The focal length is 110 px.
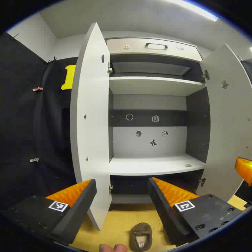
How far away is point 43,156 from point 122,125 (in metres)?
0.781

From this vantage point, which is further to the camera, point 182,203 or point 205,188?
point 205,188

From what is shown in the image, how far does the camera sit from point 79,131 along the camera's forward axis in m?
0.187

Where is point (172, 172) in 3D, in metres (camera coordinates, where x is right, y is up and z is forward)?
(0.200, -0.221, 0.409)

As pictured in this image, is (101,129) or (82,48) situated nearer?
(82,48)

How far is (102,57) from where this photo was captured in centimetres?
31.5

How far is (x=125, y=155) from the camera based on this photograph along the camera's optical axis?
673 millimetres

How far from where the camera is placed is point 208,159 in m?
0.396

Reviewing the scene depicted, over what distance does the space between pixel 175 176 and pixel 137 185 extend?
0.285 m

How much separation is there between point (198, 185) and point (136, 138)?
50.7 centimetres

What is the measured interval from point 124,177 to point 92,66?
0.716m

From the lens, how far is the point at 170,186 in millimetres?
106

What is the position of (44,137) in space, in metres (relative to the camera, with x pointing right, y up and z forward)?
(-0.726, -0.113, 0.803)

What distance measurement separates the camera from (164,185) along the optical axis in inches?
4.41

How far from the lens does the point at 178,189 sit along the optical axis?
0.314ft

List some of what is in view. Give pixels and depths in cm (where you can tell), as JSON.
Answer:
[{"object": "brown shoe", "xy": [141, 237]}, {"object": "open white cabinet doors", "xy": [90, 122], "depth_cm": 24.5}]

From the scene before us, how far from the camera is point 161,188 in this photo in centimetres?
10.7

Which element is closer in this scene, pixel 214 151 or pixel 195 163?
pixel 214 151
